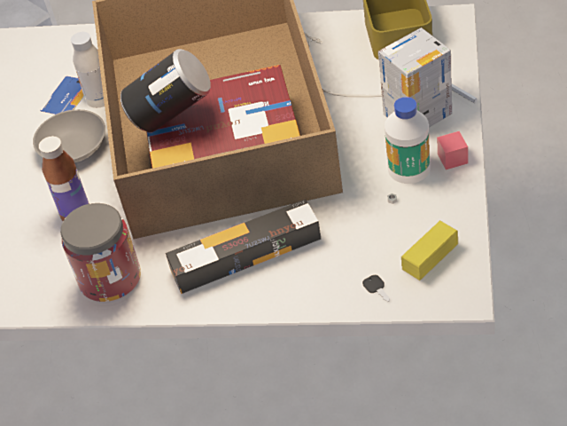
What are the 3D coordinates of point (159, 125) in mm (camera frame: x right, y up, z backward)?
(-174, 122, -1609)

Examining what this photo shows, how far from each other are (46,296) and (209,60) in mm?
499

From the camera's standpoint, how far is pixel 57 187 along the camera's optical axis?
1577 mm

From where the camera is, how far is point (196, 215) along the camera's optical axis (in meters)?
1.589

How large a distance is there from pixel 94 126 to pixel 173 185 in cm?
26.7

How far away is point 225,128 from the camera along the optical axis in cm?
163.2

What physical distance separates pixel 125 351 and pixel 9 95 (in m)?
0.617

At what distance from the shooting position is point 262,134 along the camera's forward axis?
63.71 inches

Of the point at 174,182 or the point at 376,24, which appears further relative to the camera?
the point at 376,24

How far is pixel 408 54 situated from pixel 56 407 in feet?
3.322

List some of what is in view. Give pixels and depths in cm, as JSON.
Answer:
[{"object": "bowl", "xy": [73, 132], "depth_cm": 175.7}, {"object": "bin", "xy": [394, 20], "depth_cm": 184.6}]

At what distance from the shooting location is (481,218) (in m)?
1.548

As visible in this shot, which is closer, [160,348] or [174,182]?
[174,182]

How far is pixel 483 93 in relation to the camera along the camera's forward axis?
2.601 m

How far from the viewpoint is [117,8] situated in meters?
1.795

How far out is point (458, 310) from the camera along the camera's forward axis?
1451mm

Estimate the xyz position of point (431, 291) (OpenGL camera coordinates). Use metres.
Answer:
(0.191, -0.101, -1.476)

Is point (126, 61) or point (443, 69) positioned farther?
point (126, 61)
